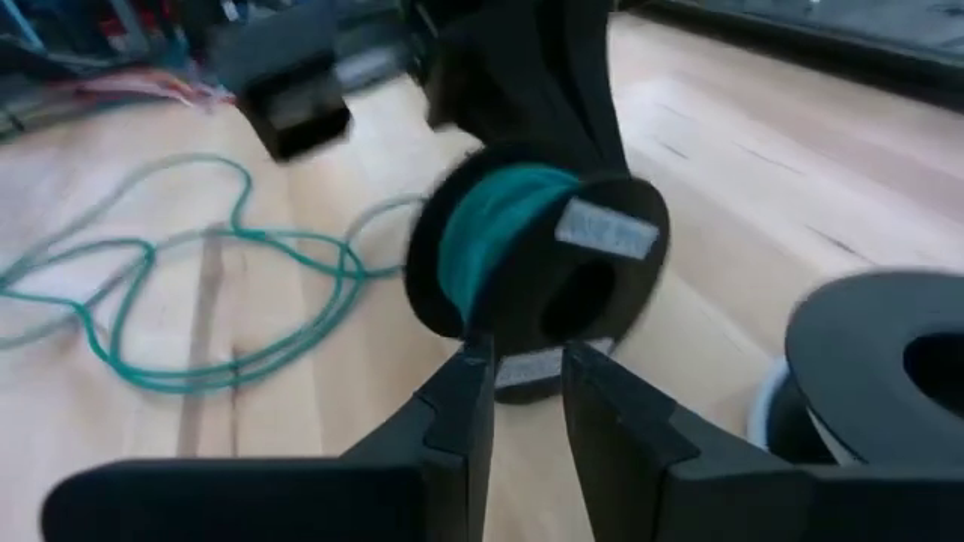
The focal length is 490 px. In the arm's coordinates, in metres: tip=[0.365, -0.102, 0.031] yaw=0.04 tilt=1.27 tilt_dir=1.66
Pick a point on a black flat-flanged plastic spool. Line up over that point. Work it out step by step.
Black flat-flanged plastic spool: pixel (536, 271)
Where the gripper would land: (545, 448)
Offset right in the picture ≈ 0.004 m
Offset up in the picture ≈ 0.018 m
Picture right, in the arm's axes = (cos(yaw), sin(yaw)) = (cos(0.04), sin(0.04)) = (0.999, 0.040)
Picture up, in the arm's axes = (-sin(yaw), cos(yaw)) = (-0.040, 0.999)
Move = offset right · picture right + offset up · picture up = 0.004 · (0.999, 0.040) + 0.018 · (-0.040, 0.999) = (0.003, 0.018) m
New position = tip + move = (0.365, -0.102) + (0.003, 0.018) = (0.368, -0.084) m
Length of the move = √(0.003² + 0.018²) = 0.018 m
Lined up to begin with (within 0.02 m)? 0.018 < 0.02, so yes
